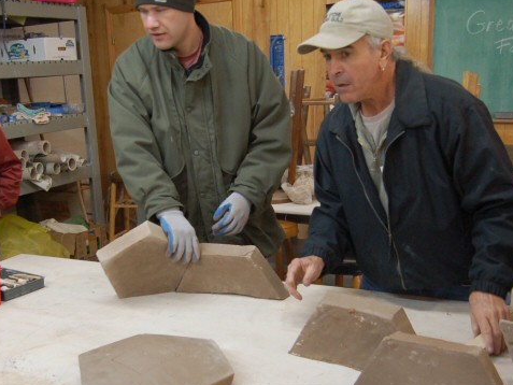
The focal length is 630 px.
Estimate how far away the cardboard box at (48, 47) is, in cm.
404.7
